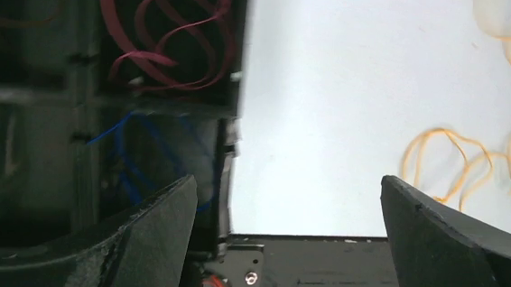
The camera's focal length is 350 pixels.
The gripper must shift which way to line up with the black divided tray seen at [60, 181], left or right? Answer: Left, that's it.
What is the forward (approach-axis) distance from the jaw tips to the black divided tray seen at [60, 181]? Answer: The black divided tray seen at [60, 181]: 4.5 in.
